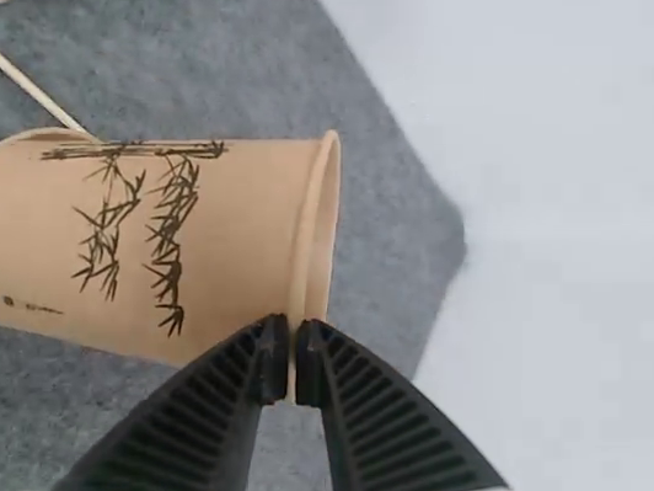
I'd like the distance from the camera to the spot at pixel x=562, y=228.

60.5 cm

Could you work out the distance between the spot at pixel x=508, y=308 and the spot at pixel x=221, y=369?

55.5 cm

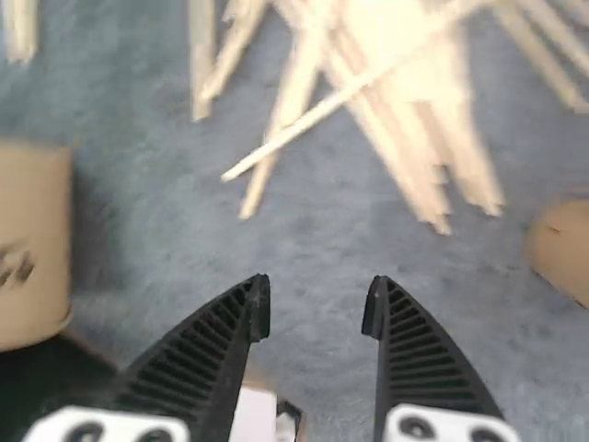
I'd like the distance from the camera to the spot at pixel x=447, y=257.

24.9 cm

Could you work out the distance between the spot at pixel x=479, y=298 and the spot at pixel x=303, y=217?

12.1 cm

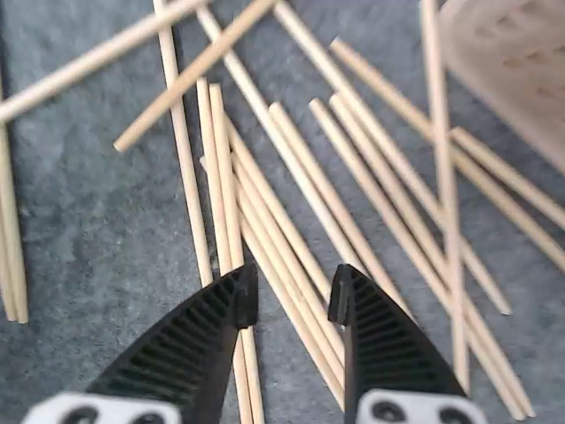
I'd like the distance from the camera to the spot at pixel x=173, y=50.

17.3 cm

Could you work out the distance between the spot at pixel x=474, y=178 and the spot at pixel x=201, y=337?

14.2 cm

